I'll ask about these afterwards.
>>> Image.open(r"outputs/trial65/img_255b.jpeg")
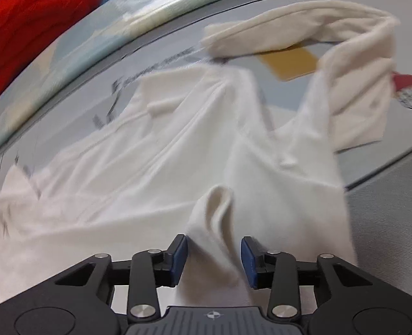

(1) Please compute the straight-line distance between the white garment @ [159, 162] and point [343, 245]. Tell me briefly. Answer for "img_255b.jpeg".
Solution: From the white garment @ [159, 162] to point [343, 245] it is 0.163 meters.
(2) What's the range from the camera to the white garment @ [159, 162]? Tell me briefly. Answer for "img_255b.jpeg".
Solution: The depth of the white garment @ [159, 162] is 0.215 meters.
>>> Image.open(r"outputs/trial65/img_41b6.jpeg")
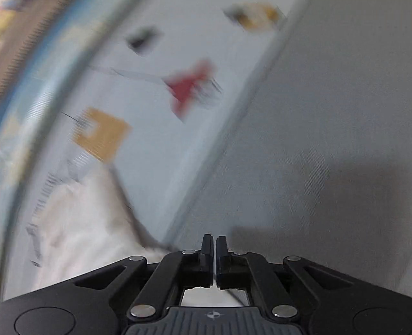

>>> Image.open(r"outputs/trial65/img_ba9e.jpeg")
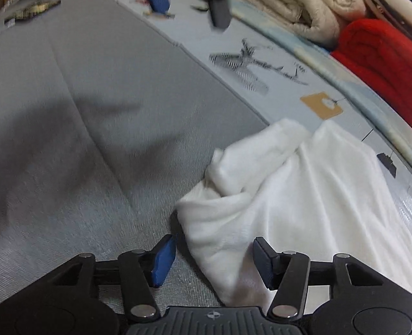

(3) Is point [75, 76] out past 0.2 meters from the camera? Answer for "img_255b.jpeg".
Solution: Yes.
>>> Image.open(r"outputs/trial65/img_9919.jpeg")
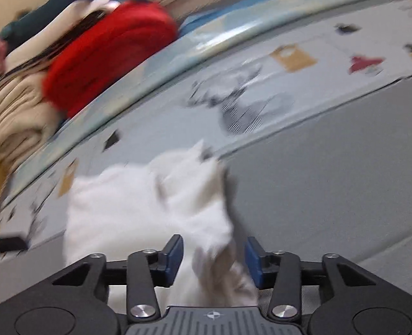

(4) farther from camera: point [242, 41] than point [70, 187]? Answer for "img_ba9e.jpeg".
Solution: Yes.
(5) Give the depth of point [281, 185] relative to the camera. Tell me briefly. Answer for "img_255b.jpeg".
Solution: Point [281, 185] appears at a camera distance of 0.139 meters.
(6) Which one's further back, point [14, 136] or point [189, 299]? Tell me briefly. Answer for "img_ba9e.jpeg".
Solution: Of the pair point [14, 136] and point [189, 299], the one farther out is point [14, 136].
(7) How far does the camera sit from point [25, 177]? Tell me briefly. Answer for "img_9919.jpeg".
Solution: The distance between the lens and point [25, 177] is 0.847 meters.
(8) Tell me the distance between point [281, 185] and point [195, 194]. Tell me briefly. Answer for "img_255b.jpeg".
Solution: From point [281, 185] to point [195, 194] it is 0.077 meters.
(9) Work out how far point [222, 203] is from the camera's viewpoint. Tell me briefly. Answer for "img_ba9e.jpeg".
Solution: Point [222, 203] is at a depth of 0.154 meters.
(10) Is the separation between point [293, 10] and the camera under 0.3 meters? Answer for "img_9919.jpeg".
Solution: No.
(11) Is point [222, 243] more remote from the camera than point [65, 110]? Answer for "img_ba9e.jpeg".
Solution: No.
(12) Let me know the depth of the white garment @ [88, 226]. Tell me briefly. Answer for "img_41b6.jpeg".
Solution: The white garment @ [88, 226] has a depth from the camera of 0.239 meters.
